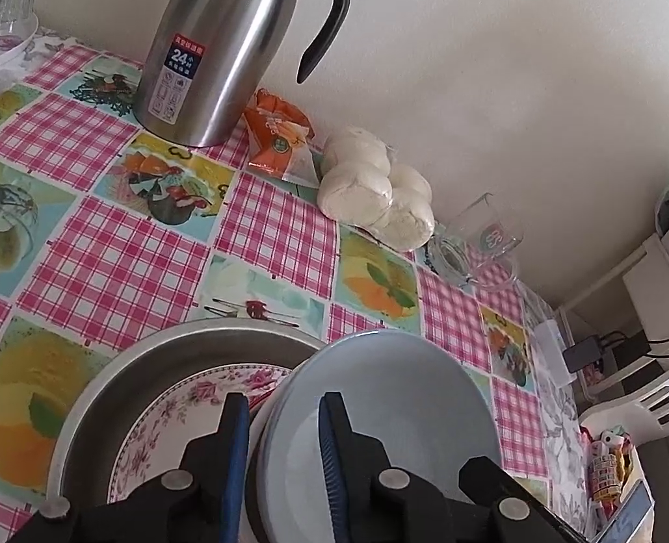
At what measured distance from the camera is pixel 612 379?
0.593 m

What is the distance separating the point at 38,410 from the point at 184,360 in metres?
0.104

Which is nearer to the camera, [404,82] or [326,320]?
[326,320]

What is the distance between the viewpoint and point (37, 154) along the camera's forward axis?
0.275 metres

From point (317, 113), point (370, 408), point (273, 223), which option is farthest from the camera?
point (317, 113)

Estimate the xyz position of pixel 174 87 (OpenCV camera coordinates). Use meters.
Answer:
(-0.151, -0.186, 0.341)

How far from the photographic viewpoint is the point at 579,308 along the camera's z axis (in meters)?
0.769

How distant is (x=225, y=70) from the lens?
0.341 meters

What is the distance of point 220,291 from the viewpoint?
1.026ft

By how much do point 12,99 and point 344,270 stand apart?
0.410 m

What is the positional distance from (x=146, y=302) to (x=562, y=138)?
0.616 meters

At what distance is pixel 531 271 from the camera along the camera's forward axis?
28.97 inches

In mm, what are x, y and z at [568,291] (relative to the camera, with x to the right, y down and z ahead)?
(516, 33, 766)

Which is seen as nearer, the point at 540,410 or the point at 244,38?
the point at 244,38

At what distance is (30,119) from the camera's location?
29.0 cm

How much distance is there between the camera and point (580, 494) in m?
0.467

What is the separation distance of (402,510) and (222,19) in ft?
1.247
